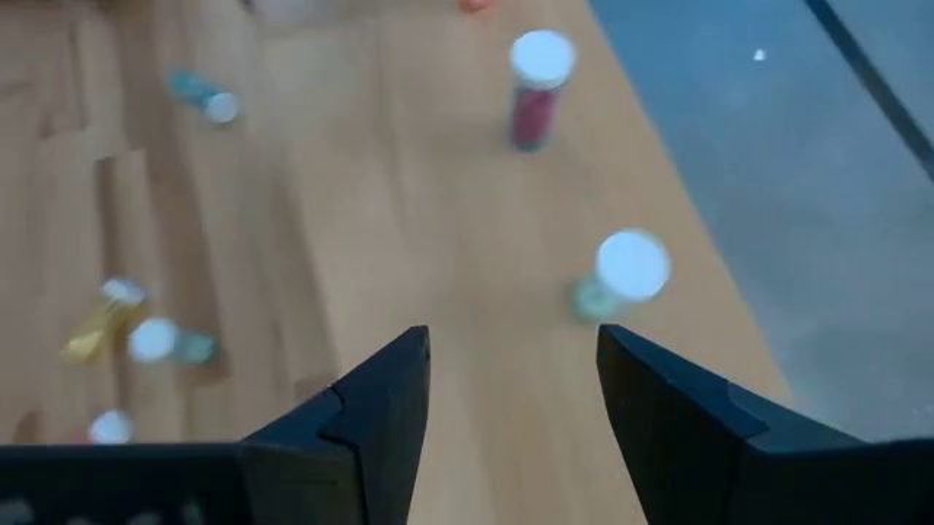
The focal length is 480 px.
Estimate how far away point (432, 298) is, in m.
0.23
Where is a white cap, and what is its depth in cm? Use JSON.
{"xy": [543, 56], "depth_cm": 20.3}
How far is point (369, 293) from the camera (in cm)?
23.4
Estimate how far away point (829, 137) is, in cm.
138.3
